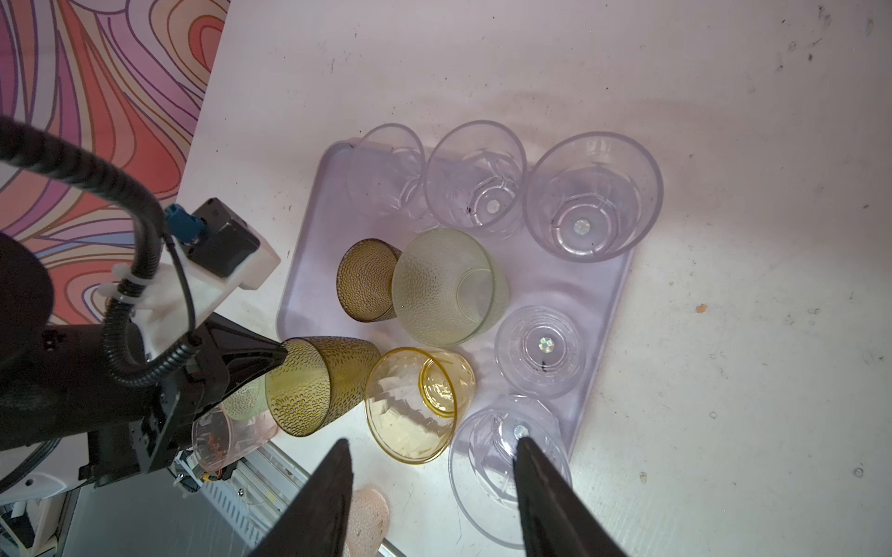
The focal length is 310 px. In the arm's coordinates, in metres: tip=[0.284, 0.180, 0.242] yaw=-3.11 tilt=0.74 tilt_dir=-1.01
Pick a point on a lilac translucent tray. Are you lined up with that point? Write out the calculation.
Lilac translucent tray: pixel (577, 288)
Where the gripper would land if lowered straight down: (523, 368)
Gap right in the image ~ 0.051 m
Gap up in the image ~ 0.068 m
Image right, in the arm's axes = (cos(yaw), sin(yaw)) = (cos(-3.11), sin(-3.11)) = (-1.000, -0.032)
Image up, in the arm's axes = (-sin(yaw), cos(yaw)) = (0.032, -1.000)
Move = gap right * image right + gap up * image up = 0.051 * (-1.000, -0.032) + 0.068 * (0.032, -1.000) = (-0.049, -0.070) m
Goal = tip + move = (0.284, 0.180) + (-0.049, -0.070) = (0.235, 0.110) m
Length of the move = sqrt((-0.049)**2 + (-0.070)**2) = 0.085 m
Lined up (within 0.02 m)? 0.085 >= 0.02, so no
